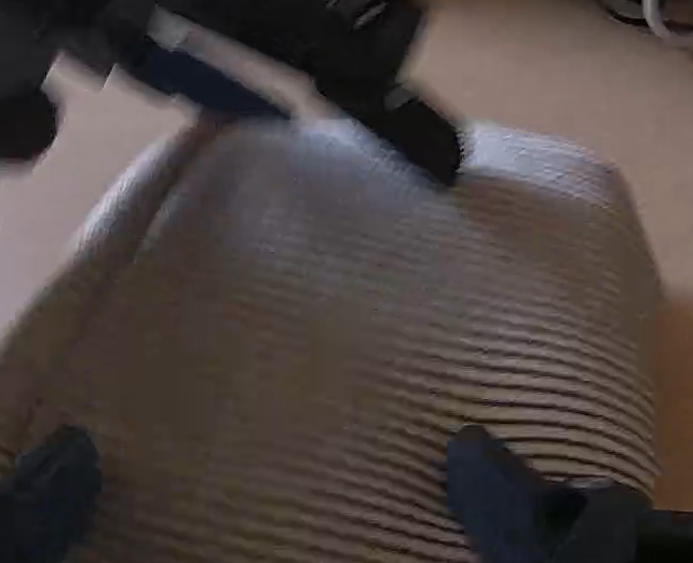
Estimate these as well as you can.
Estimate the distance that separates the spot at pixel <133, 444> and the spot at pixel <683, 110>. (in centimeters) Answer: 34.3 centimeters
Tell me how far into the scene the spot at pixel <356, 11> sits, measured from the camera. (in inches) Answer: 5.6 inches
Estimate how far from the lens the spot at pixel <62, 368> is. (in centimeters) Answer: 13.2 centimeters
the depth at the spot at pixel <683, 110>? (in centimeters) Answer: 37.6 centimeters
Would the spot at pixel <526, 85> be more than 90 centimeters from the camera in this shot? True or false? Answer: false
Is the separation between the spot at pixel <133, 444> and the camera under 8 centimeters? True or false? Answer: false
